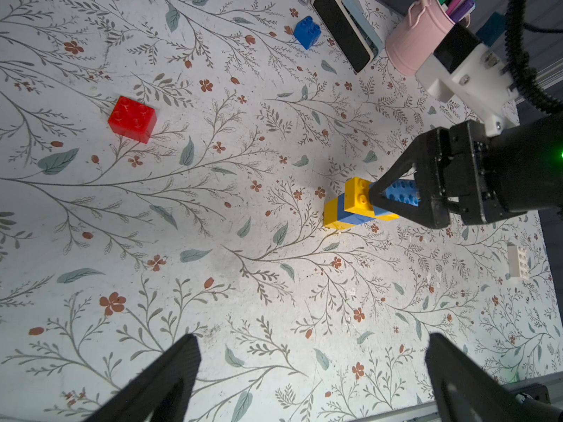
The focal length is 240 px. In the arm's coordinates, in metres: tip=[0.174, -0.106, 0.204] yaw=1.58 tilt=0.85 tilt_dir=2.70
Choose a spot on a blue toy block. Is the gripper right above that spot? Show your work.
Blue toy block: at (308, 31)
Going straight down, the gripper lands at: (233, 304)
Error right in the image: about 0.077 m
Error up in the image: about 0.380 m
Image right, in the arm's axes = (cos(yaw), sin(yaw)) = (cos(1.58), sin(1.58)) = (-0.009, 1.000)
Image up, in the arm's axes = (-sin(yaw), cos(yaw)) = (-1.000, -0.009)
Move = error right * image right + error up * image up = 0.077 * (-0.009, 1.000) + 0.380 * (-1.000, -0.009) = (-0.381, 0.074) m
Target = tip + move = (0.174, -0.106) + (-0.381, 0.074) = (-0.207, -0.032) m
Distance to move = sqrt((-0.381)^2 + 0.074^2) = 0.388 m
Lined up (within 0.02 m)? 0.388 >= 0.02, so no
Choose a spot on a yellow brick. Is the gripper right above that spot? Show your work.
Yellow brick: at (331, 223)
Going straight down, the gripper lands at: (233, 304)
Error right in the image: about 0.116 m
Error up in the image: about 0.094 m
Image right, in the arm's axes = (cos(yaw), sin(yaw)) = (cos(1.58), sin(1.58)) = (-0.009, 1.000)
Image up, in the arm's axes = (-sin(yaw), cos(yaw)) = (-1.000, -0.009)
Move = error right * image right + error up * image up = 0.116 * (-0.009, 1.000) + 0.094 * (-1.000, -0.009) = (-0.095, 0.115) m
Target = tip + move = (0.174, -0.106) + (-0.095, 0.115) = (0.079, 0.009) m
Distance to move = sqrt((-0.095)^2 + 0.115^2) = 0.149 m
Lined up (within 0.02 m)? 0.149 >= 0.02, so no
